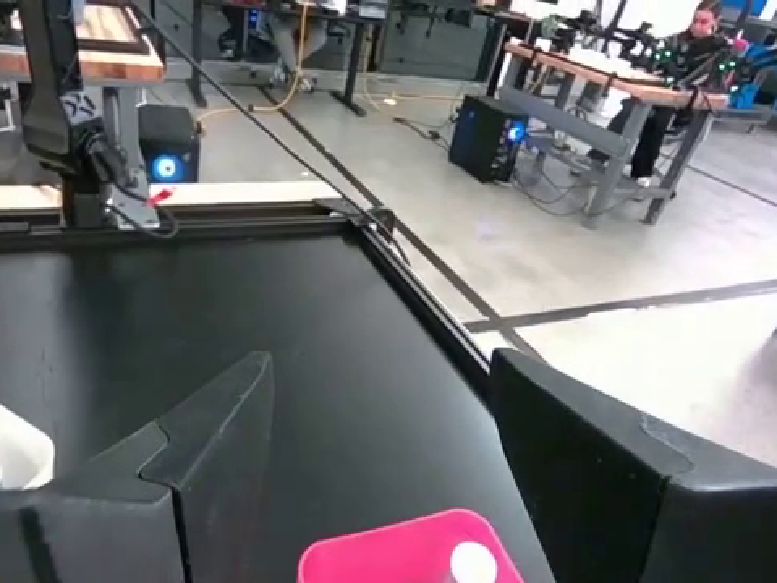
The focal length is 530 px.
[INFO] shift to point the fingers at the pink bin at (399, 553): 2.3 centimetres right / 20.7 centimetres down
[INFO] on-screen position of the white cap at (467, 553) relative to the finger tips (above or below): below
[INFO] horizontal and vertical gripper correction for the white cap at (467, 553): 6.3 centimetres right / 20.2 centimetres down
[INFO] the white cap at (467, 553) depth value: 31.0 centimetres
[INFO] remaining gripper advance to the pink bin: 14.4 centimetres
